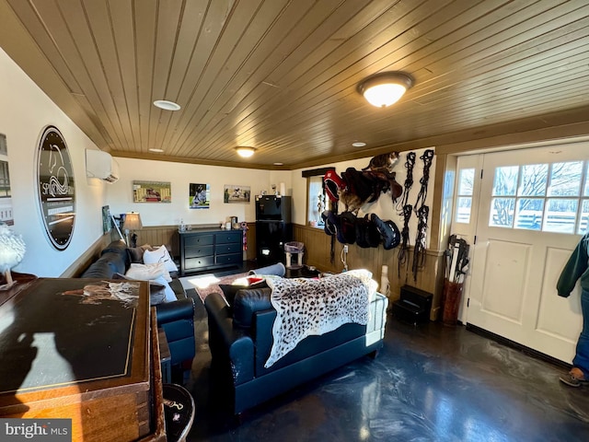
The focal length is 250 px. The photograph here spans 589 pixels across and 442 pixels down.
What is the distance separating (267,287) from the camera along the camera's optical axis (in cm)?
188

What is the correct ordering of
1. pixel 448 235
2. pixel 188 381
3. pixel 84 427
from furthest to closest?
pixel 448 235 > pixel 188 381 > pixel 84 427

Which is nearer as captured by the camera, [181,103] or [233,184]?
[181,103]

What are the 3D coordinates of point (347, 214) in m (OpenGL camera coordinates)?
(0.81, 0.11, -3.89)

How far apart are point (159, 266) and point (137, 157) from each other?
2.94 m

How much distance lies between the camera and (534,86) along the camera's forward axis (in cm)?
164

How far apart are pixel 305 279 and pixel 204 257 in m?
3.44

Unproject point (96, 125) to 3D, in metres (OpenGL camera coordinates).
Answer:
(-2.14, 1.03, -2.73)

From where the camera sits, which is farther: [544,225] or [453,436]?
[544,225]

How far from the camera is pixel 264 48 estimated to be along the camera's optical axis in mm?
1270

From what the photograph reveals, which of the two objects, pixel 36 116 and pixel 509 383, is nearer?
pixel 36 116

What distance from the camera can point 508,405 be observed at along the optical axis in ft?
6.25

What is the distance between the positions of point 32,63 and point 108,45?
56 cm

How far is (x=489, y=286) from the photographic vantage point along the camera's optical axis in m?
2.89

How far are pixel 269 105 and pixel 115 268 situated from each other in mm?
2162

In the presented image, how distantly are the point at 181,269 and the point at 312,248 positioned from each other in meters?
2.55

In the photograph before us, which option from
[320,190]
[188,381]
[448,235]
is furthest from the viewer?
[320,190]

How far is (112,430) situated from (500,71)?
228 centimetres

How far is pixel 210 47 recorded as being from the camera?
4.16 ft

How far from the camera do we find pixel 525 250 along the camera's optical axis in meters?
2.60

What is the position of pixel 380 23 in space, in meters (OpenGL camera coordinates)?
(0.37, 0.85, -1.09)

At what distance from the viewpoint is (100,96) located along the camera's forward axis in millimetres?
1913

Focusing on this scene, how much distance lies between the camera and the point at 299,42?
1.23m
